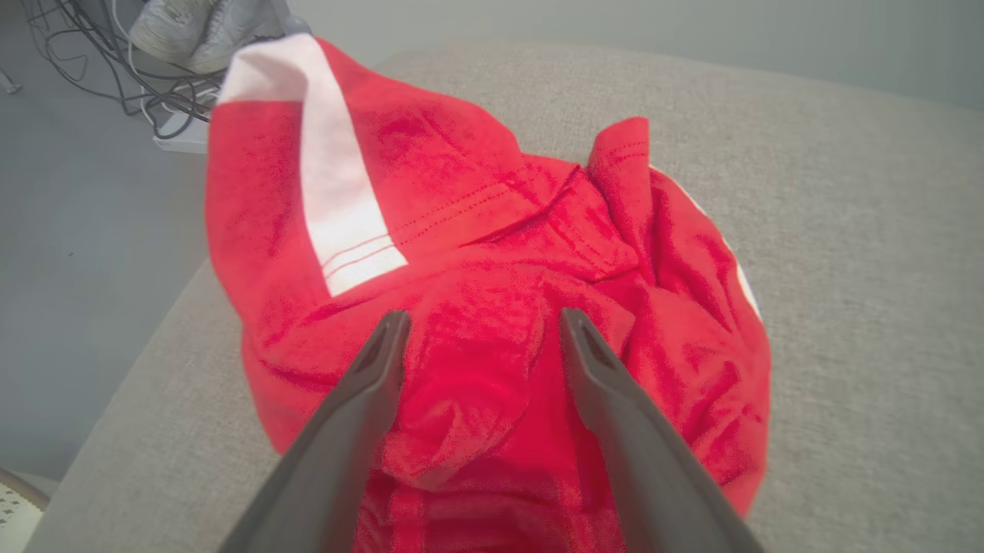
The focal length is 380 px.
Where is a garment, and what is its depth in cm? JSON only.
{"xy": [461, 193], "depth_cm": 14.7}
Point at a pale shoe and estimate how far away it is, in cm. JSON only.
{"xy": [191, 31], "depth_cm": 79.0}
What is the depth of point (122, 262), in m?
0.660
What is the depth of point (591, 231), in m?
0.151
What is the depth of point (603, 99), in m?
0.228
